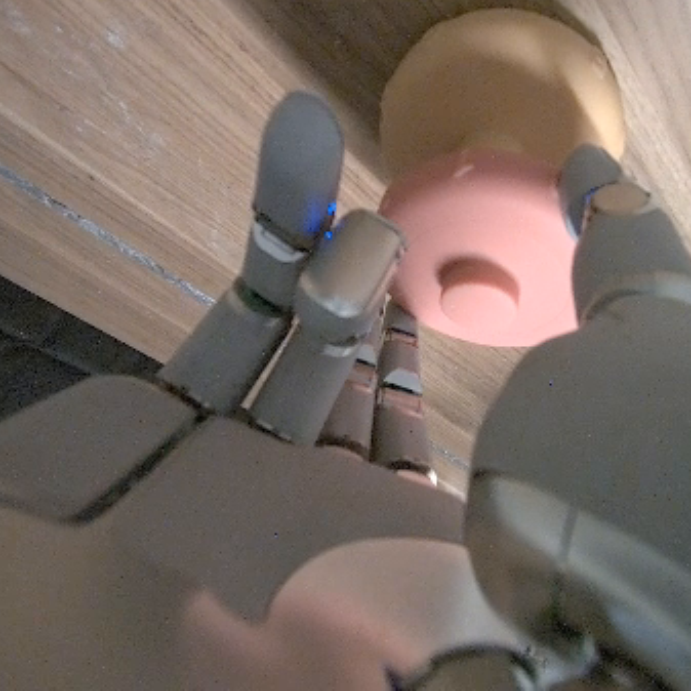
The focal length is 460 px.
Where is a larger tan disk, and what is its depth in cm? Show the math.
Position in the image: (497, 93)
Edge pixels: (382, 96), (617, 84)
Apparent size = √((617 - 382)² + (96 - 84)²) = 235 px
Real size ≈ 7.8 cm
Depth = focal length · real size / apparent size = 460 · 7.8 / 235 = 15.3 cm
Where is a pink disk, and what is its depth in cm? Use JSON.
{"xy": [484, 261], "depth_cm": 13.4}
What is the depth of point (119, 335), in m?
0.56
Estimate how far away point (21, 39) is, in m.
0.22
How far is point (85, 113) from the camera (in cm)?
25.3
